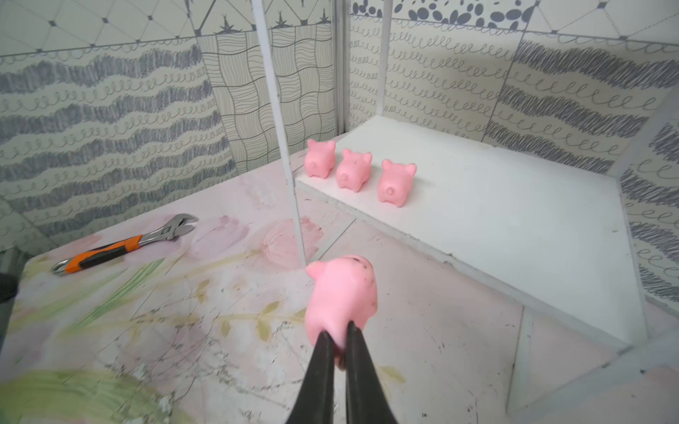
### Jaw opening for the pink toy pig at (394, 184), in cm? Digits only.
2.9

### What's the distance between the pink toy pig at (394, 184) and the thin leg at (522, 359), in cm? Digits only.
25.8

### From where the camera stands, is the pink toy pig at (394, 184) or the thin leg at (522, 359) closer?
pink toy pig

